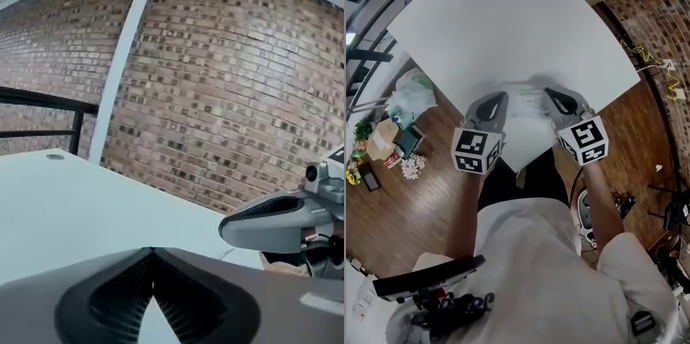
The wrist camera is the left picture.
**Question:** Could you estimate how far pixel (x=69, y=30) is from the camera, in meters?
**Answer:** 1.157 meters

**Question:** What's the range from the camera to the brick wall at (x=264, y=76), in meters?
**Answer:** 0.976 meters

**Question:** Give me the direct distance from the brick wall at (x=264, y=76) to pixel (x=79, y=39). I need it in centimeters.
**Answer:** 158.5 centimeters

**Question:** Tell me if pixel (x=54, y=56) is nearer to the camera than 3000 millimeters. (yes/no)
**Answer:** Yes

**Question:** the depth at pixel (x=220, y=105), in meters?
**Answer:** 1.077 meters

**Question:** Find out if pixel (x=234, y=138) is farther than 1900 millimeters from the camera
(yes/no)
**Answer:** No

